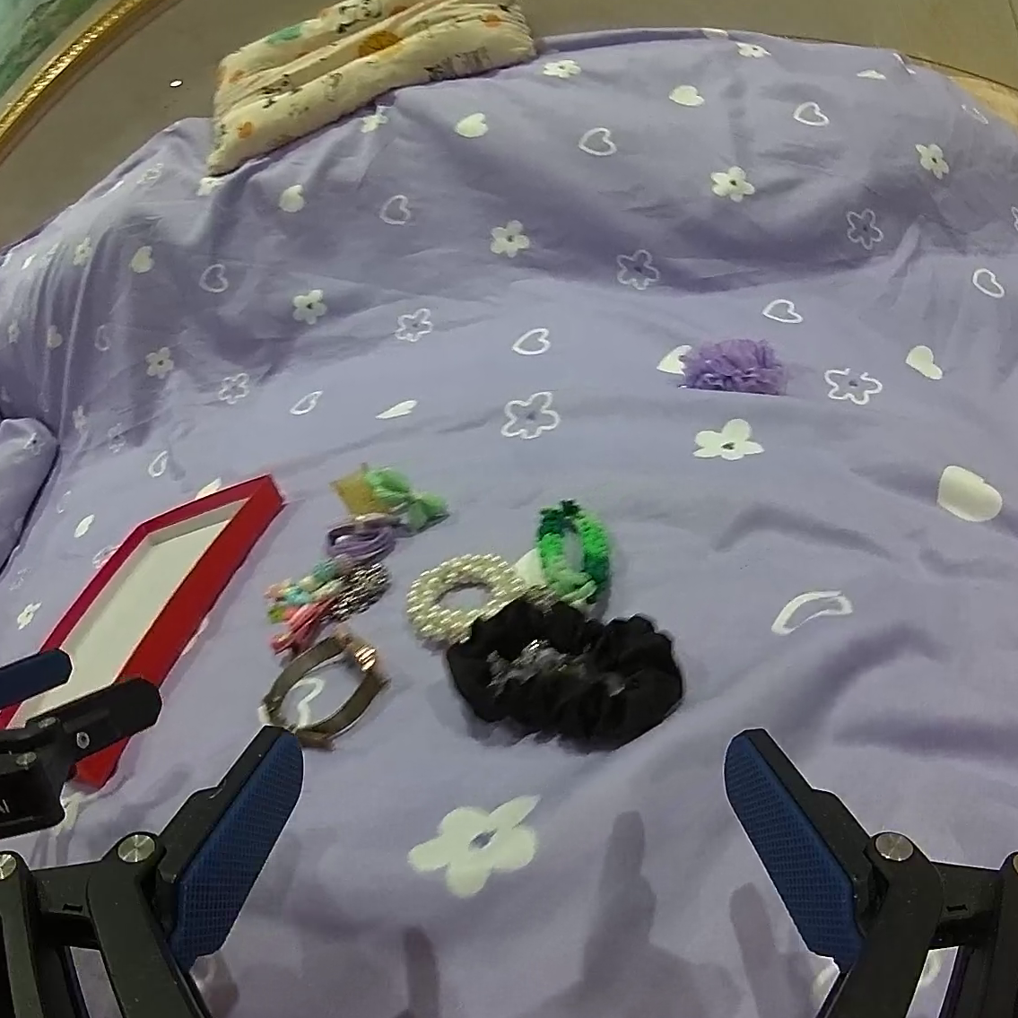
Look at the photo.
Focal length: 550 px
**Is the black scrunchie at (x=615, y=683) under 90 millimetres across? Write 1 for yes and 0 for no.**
1

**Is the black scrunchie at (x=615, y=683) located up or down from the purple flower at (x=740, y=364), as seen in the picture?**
Down.

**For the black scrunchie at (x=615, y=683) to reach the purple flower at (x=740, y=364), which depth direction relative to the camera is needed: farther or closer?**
Farther.

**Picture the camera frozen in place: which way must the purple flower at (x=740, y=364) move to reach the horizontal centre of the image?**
Left.

